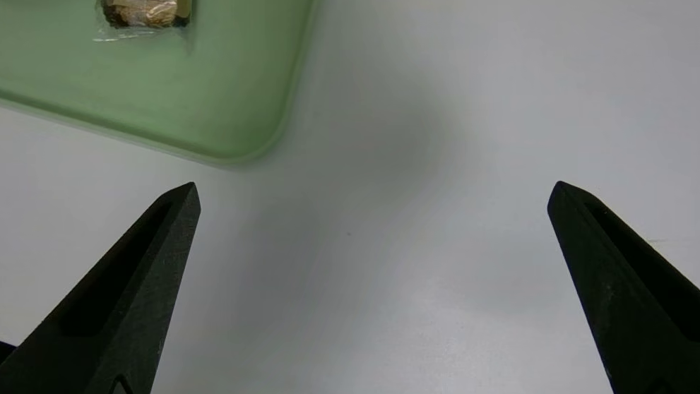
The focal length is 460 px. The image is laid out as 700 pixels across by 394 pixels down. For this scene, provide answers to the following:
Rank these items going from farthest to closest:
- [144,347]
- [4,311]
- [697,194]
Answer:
[4,311] > [697,194] > [144,347]

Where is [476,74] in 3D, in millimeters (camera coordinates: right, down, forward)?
(67, -65, 248)

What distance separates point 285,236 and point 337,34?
4.49 inches

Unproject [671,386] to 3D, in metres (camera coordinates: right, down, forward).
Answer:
(0.050, 0.030, 0.072)

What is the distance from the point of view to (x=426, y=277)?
24.9 cm

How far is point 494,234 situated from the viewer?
247mm

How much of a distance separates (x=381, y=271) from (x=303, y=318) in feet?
0.17

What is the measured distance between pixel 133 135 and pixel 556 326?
0.26 metres

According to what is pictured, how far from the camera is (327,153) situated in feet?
0.83

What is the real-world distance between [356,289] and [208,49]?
15.8 centimetres

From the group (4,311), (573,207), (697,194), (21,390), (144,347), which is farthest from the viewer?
(4,311)

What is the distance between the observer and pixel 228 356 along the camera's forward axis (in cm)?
25.6

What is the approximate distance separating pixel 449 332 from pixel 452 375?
0.077 ft

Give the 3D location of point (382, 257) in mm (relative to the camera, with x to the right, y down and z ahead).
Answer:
(17, 33, 250)

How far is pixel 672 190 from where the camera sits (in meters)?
0.24

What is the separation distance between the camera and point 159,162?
259 mm

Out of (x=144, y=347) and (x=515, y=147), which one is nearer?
(x=144, y=347)

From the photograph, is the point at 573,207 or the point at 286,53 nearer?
the point at 573,207

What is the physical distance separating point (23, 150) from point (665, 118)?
358mm

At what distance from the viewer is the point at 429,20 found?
0.25 metres

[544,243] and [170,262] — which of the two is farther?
[544,243]

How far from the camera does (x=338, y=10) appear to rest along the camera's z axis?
0.831ft

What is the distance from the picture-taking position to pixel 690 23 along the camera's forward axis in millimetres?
242
